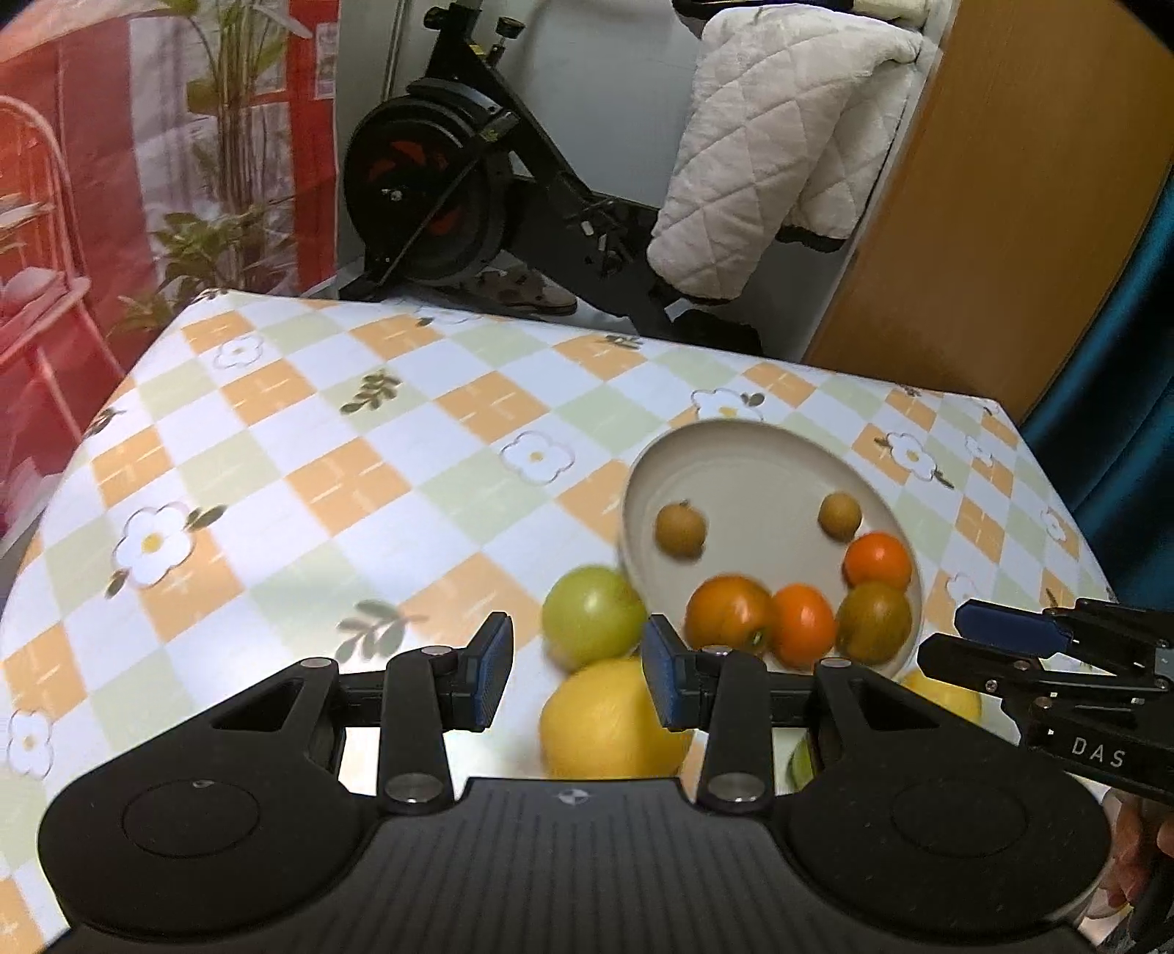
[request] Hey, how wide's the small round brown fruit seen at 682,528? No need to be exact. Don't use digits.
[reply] three centimetres
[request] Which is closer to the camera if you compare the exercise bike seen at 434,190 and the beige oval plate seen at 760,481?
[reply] the beige oval plate
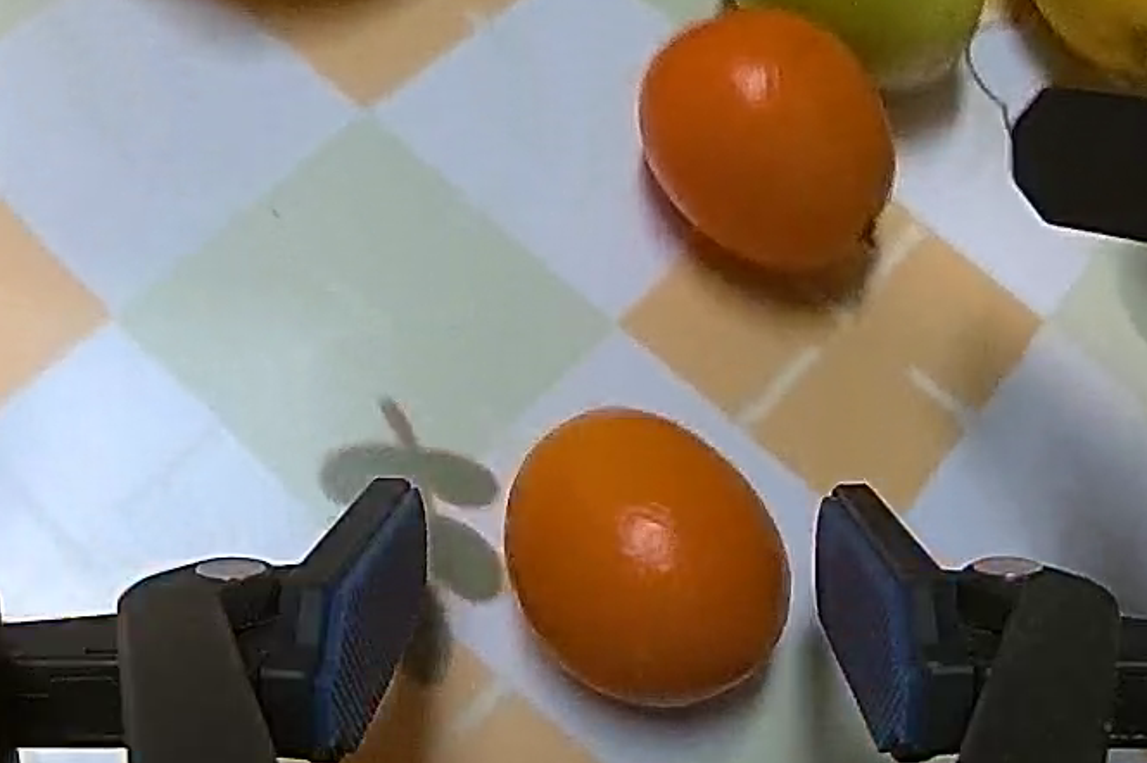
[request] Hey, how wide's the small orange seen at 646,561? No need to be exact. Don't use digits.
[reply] three centimetres
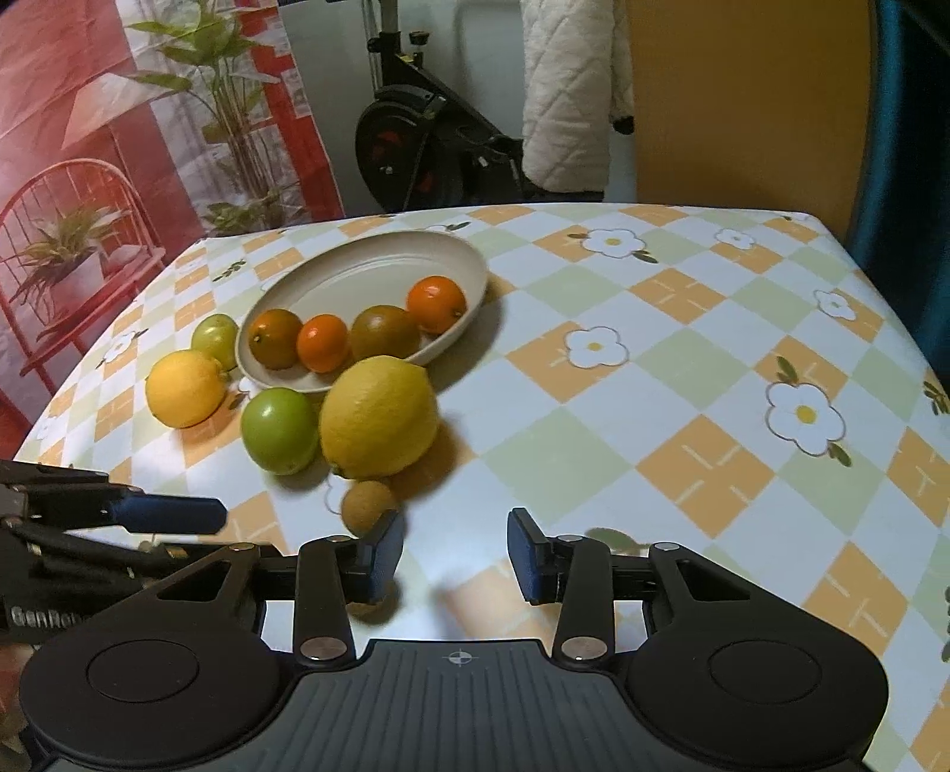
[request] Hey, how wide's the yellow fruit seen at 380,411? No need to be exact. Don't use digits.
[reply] six centimetres
